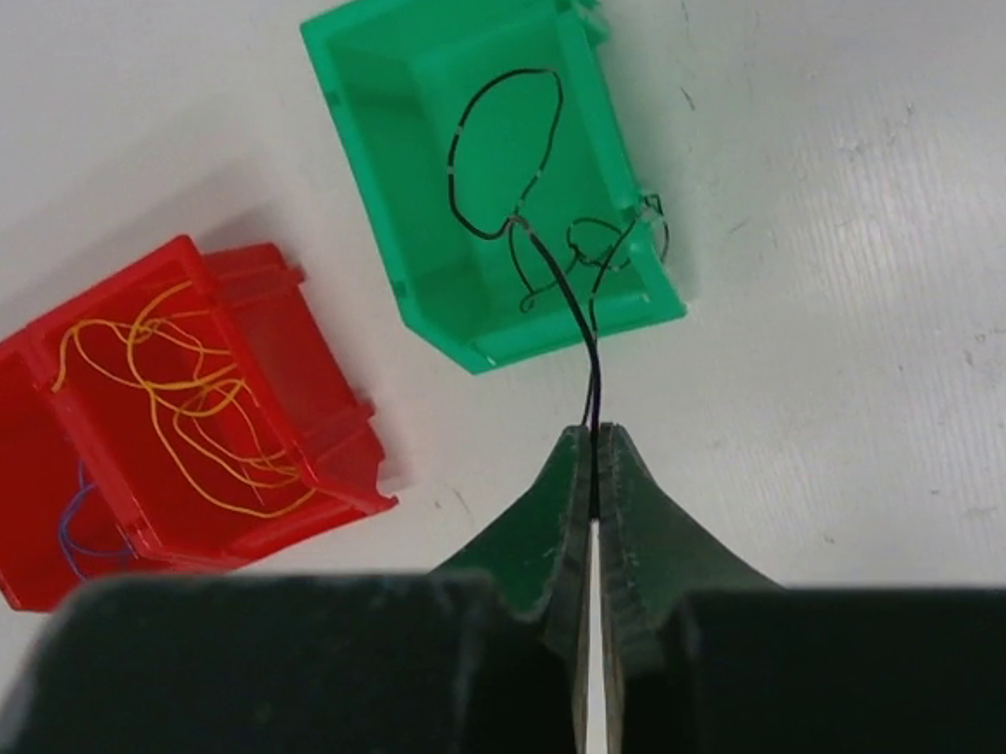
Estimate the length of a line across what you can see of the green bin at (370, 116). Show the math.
Real span: about 12.0 cm
Edges: (365, 205), (615, 116)
Span in the image = sqrt((615 - 365)^2 + (205 - 116)^2) = 265 px
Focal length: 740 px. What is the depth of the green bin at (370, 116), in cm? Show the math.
Depth = focal length * real span / span in the image = 740 * 12.0 / 265 = 33.5 cm
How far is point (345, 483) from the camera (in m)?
0.400
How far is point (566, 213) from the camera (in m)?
0.397
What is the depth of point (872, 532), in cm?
40.6
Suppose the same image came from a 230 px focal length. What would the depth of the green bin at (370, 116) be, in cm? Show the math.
Depth = focal length * real span / span in the image = 230 * 12.0 / 265 = 10.4 cm
